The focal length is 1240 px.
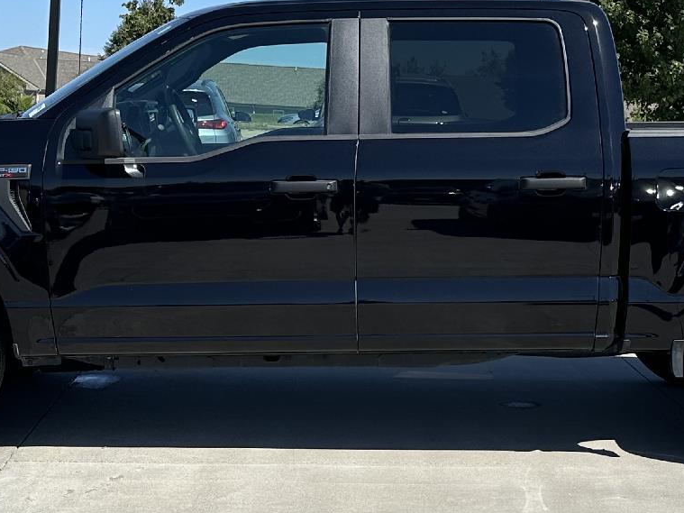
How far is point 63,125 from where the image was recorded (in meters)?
5.18

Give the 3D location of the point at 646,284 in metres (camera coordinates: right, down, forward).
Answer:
(1.27, 0.12, 5.14)

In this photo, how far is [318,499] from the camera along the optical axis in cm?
489

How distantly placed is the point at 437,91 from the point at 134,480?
2.03 metres

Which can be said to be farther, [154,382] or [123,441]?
[154,382]

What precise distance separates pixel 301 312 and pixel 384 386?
178 cm

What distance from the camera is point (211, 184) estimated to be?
5.10 metres

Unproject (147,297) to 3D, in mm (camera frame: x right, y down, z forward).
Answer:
(-801, 165, 5180)

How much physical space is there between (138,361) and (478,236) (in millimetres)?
1536

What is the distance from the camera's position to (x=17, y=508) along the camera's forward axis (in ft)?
15.7

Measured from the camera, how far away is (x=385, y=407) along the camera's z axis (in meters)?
6.36

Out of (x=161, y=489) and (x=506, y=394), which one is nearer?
(x=161, y=489)

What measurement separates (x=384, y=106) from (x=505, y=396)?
6.82 feet

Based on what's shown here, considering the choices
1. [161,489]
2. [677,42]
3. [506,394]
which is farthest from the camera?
[677,42]

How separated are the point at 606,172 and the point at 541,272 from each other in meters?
0.49

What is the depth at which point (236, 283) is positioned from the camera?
16.9 ft

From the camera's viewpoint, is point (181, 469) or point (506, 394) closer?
point (181, 469)

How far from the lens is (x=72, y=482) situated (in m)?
5.10

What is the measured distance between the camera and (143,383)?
6.86 m

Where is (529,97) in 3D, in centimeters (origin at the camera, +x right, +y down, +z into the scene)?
(79, -67, 519)

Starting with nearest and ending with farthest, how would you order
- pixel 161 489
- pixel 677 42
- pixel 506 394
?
pixel 161 489, pixel 506 394, pixel 677 42

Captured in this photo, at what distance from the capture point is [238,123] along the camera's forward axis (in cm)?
526

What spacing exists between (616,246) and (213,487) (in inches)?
75.2
